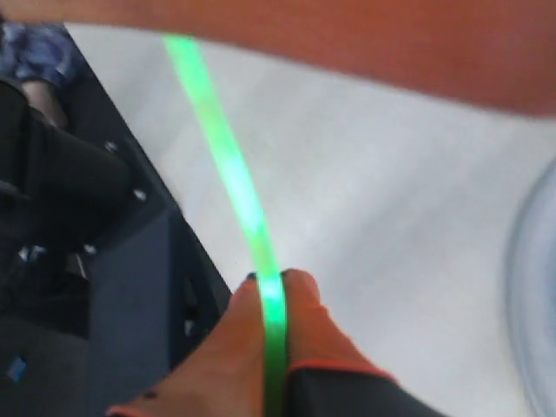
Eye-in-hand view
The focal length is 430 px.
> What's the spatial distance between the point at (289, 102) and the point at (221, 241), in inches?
5.2 inches
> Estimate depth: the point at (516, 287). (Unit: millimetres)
241 millimetres
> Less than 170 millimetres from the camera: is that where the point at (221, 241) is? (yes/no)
no
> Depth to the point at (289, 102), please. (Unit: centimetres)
36.8 centimetres
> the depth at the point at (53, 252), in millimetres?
391 millimetres
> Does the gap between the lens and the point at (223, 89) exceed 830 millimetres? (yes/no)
no
